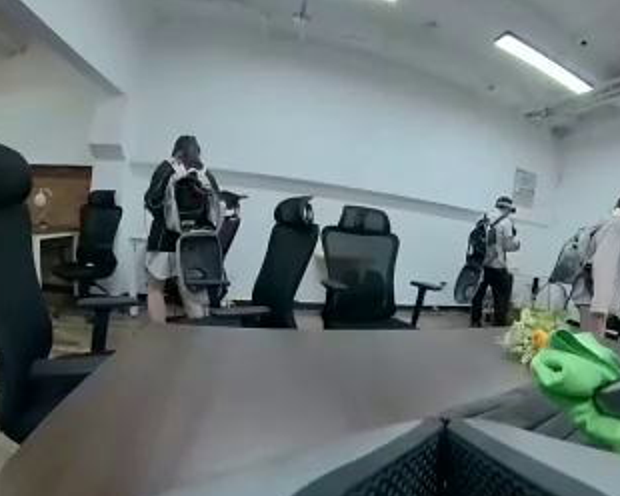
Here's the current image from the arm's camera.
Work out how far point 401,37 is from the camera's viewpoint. about 2.85m
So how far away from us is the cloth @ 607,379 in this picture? about 0.15m
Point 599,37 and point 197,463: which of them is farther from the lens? point 599,37
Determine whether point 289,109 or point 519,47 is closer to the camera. point 519,47
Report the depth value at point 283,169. about 3.33m
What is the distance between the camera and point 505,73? about 2.81m
